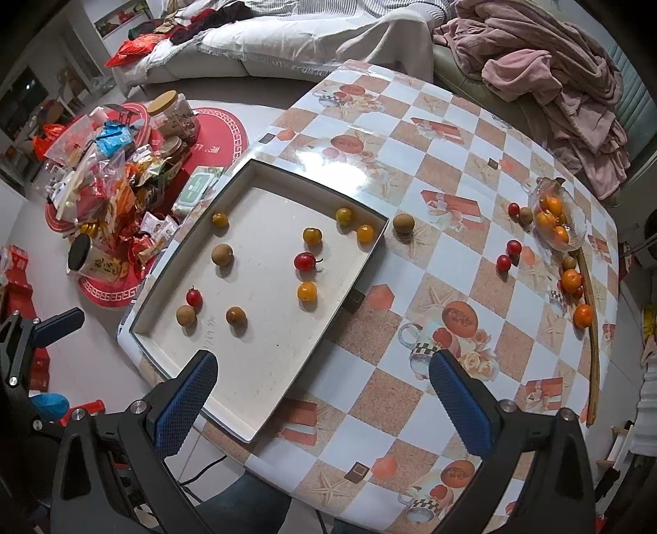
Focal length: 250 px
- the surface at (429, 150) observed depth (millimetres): 345
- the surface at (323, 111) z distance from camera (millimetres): 385
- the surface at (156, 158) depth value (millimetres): 558
